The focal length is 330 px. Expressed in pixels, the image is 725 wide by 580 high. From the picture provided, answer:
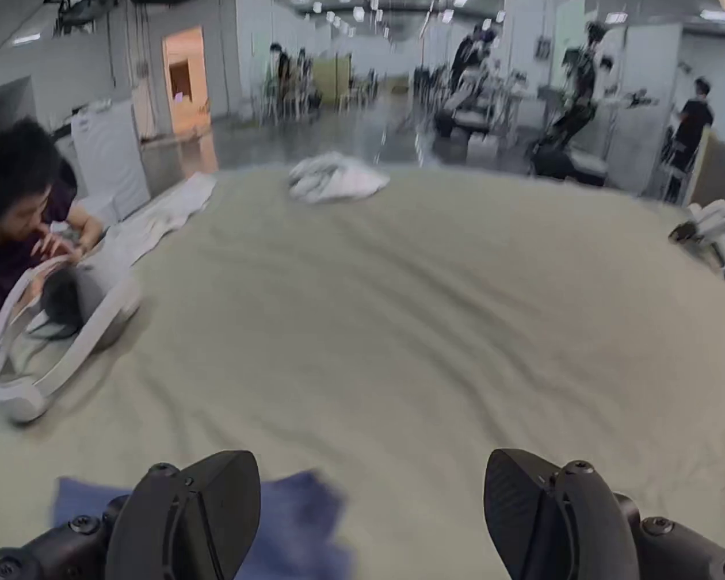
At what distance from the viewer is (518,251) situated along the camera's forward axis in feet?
1.882

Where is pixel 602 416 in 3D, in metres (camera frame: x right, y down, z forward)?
(0.274, 0.141, 0.286)

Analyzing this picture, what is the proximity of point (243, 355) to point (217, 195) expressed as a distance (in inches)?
25.66

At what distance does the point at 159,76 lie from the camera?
16.501 feet

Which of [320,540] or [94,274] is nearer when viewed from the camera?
[320,540]

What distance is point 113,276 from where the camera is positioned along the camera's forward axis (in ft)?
1.355

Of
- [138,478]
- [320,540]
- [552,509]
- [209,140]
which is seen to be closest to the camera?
[552,509]

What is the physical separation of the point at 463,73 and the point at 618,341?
4.041m

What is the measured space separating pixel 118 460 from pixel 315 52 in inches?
276.74

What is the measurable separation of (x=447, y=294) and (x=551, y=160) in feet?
8.178

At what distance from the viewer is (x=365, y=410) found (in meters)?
0.315

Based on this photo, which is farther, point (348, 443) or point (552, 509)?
point (348, 443)

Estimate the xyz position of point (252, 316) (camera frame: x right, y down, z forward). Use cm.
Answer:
(-15.3, 3.5, 43.4)

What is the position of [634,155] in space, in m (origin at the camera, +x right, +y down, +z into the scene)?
(2.463, -1.277, 2.134)

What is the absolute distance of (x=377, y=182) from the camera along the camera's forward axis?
33.50 inches

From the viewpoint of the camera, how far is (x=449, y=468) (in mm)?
261

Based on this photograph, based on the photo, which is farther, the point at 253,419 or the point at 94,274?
the point at 94,274

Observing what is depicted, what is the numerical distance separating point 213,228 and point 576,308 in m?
0.731

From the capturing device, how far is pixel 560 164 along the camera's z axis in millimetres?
2213

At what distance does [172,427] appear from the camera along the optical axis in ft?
0.948

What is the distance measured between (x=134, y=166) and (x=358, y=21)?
533.0cm

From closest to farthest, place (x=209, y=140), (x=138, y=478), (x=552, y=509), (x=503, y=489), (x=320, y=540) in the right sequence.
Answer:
1. (x=552, y=509)
2. (x=503, y=489)
3. (x=320, y=540)
4. (x=138, y=478)
5. (x=209, y=140)

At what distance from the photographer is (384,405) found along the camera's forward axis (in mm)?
318
